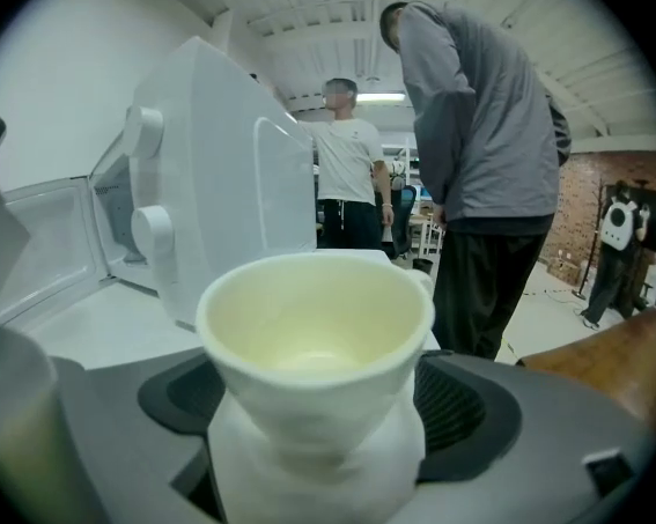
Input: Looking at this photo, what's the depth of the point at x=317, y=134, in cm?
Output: 100.9 cm.
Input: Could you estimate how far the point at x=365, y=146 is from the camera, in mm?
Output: 965 mm.
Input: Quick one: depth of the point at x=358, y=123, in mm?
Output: 943 mm.
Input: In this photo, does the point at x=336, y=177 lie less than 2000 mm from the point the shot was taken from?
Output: Yes.
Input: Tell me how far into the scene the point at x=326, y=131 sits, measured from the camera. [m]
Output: 0.987 m.
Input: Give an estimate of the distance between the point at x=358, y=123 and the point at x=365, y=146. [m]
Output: 0.171 m.
